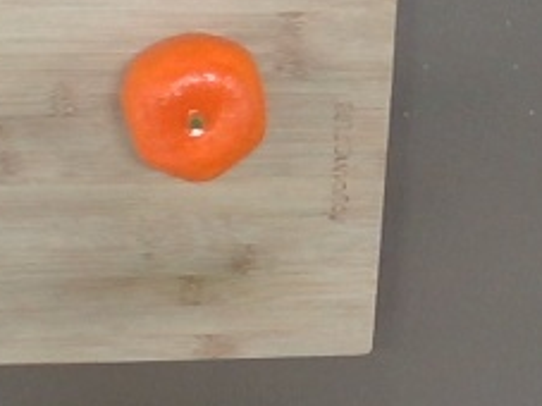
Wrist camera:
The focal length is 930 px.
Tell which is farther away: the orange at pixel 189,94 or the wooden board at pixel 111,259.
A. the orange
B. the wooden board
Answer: B. the wooden board
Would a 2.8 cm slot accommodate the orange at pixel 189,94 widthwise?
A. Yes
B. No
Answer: B. No
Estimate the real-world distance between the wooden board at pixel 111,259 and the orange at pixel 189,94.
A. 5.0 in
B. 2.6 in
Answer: A. 5.0 in
